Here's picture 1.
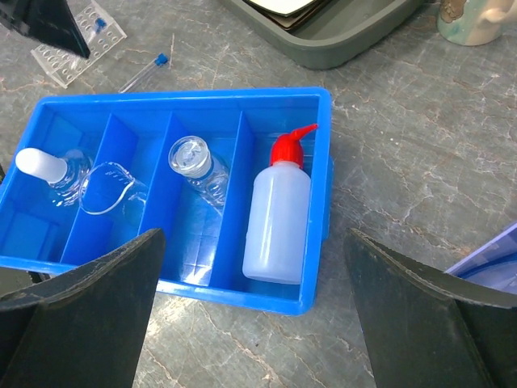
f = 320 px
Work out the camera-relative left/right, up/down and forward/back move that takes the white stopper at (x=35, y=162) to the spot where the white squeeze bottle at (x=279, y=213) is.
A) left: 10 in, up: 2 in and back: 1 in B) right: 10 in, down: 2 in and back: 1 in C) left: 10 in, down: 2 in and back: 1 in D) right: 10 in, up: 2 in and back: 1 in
B) right: 10 in, down: 2 in and back: 1 in

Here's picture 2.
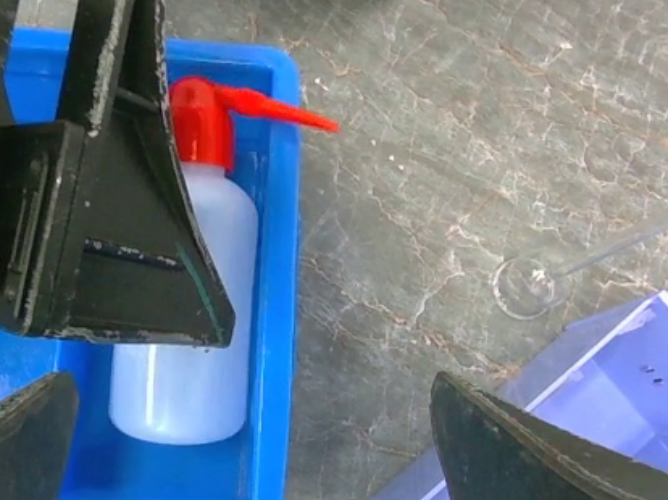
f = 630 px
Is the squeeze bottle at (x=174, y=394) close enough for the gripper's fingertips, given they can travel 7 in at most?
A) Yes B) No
A) Yes

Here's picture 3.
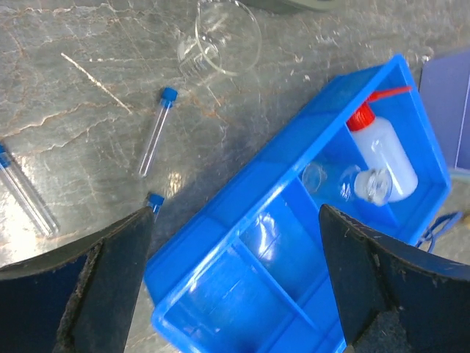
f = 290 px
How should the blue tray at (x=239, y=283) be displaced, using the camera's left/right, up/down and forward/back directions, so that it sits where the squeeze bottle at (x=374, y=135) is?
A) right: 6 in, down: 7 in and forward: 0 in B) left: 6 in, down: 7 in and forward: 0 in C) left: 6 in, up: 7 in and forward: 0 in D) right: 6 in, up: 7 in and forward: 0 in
D) right: 6 in, up: 7 in and forward: 0 in

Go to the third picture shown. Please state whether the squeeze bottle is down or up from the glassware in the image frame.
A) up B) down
B) down

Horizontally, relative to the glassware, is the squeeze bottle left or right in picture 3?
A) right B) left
A) right

